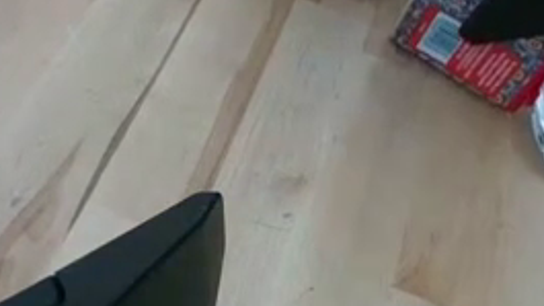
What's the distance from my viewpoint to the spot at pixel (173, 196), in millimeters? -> 286 mm
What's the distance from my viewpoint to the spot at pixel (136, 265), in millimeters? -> 81 mm
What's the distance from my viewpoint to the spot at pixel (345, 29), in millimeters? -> 359 mm
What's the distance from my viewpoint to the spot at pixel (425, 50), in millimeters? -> 349 mm
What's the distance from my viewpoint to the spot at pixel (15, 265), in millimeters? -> 259 mm
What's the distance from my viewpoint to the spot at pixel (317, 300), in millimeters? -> 278 mm
